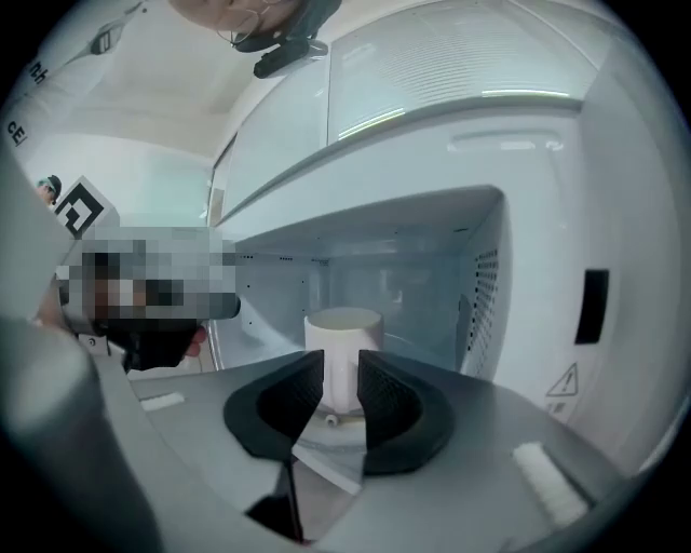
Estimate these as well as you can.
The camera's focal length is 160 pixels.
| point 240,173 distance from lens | 1.057 m |
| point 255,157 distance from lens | 0.888 m |
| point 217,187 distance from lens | 1.888 m |
